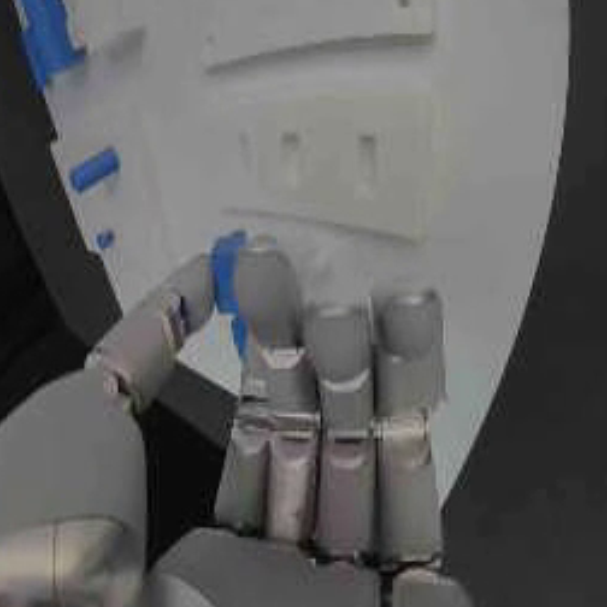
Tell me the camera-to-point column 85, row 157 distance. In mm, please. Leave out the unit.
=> 224
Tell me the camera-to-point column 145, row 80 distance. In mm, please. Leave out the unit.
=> 172
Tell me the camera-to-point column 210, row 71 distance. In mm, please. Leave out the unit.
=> 153
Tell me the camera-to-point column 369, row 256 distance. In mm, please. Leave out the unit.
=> 165
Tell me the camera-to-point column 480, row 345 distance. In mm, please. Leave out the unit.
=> 155
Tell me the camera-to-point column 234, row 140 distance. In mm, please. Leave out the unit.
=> 162
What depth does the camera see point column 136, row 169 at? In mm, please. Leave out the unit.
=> 202
